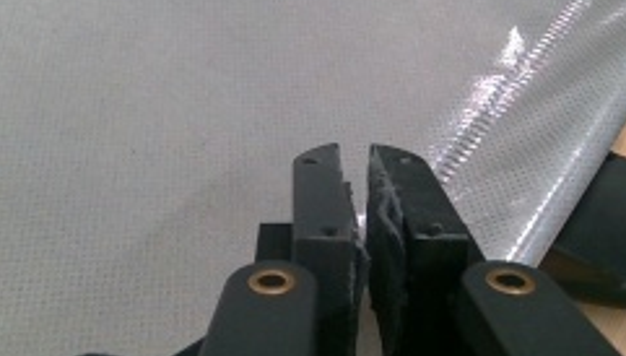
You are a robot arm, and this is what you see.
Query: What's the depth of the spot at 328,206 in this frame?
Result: Roughly 0.087 m.
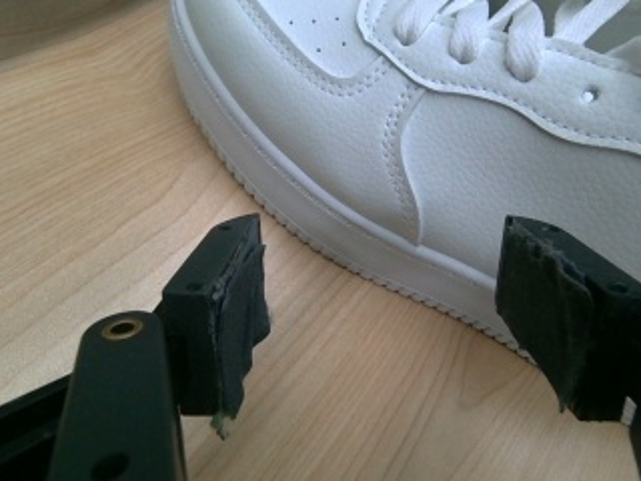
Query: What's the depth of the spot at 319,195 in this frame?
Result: Roughly 0.140 m.
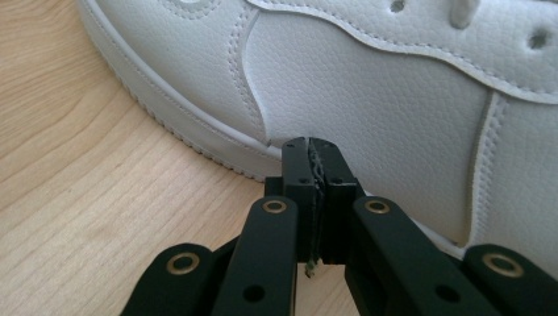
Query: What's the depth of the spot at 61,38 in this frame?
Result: Roughly 0.135 m.
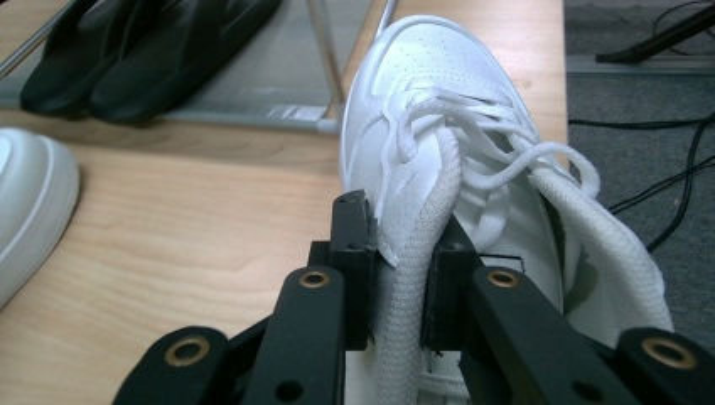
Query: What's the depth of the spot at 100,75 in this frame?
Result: Roughly 0.357 m.
